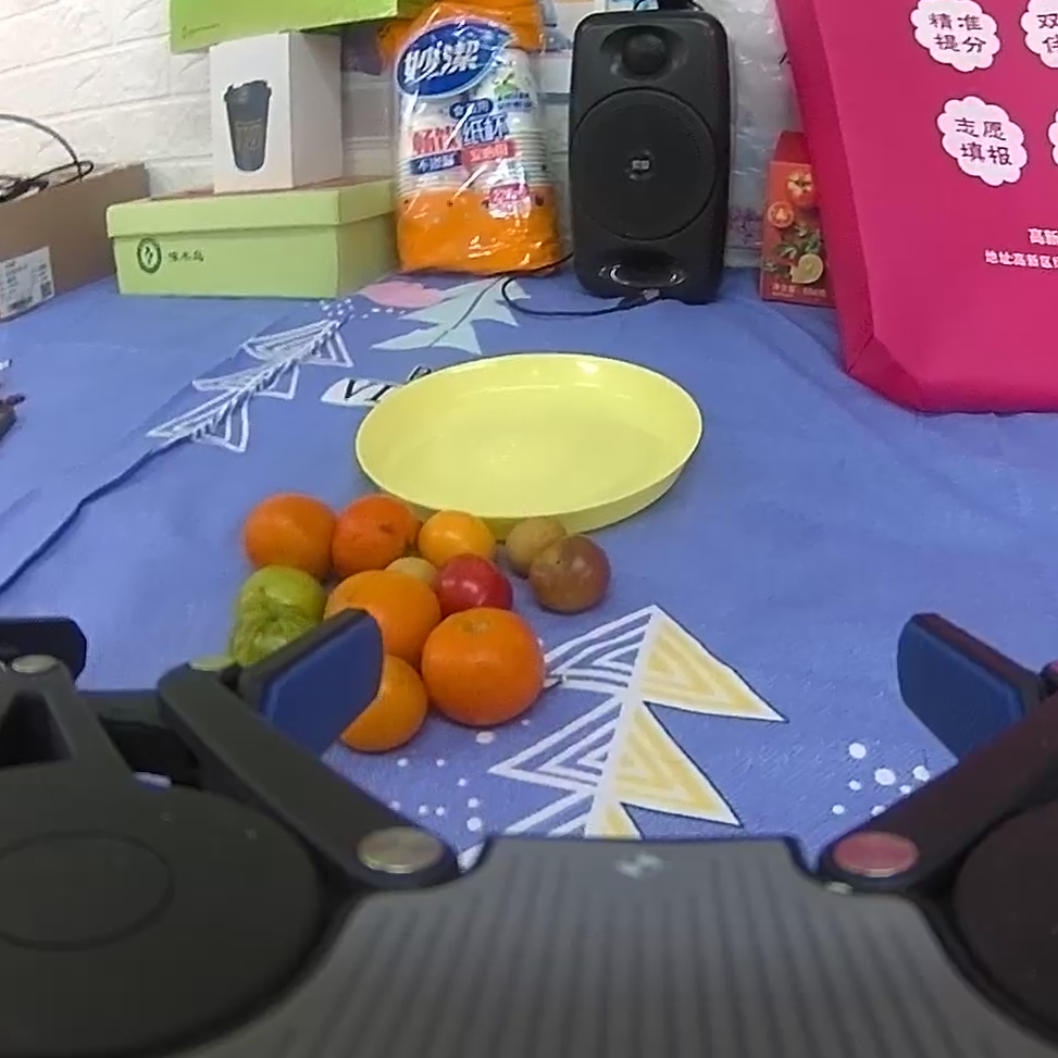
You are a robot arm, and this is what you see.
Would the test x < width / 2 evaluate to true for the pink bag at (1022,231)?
No.
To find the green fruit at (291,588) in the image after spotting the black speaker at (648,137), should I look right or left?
Left.
